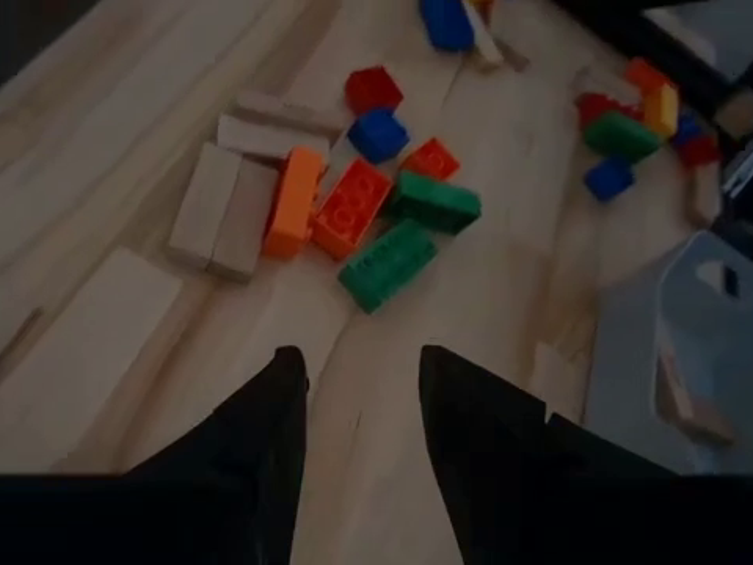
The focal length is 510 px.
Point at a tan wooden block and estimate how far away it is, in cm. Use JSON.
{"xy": [215, 174], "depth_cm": 30.5}
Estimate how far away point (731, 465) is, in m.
0.380
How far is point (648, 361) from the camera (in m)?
0.326
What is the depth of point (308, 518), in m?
0.264
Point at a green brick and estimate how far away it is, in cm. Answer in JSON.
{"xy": [383, 267], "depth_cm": 32.0}
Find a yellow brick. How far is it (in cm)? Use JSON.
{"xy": [661, 102], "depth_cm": 53.2}
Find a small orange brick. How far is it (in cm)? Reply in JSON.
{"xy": [289, 233], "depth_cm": 28.9}
